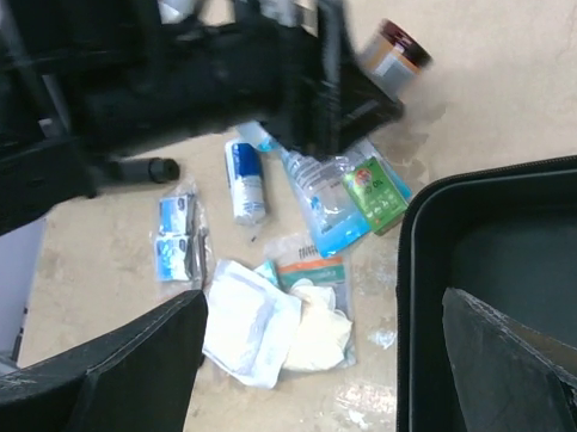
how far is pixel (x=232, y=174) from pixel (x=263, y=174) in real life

3 cm

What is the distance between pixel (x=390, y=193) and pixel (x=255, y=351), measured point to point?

18 cm

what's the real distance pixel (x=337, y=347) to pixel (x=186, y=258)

20 cm

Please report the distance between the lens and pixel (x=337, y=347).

38 cm

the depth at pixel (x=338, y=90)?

28 cm

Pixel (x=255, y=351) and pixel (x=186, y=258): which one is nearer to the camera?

pixel (x=255, y=351)

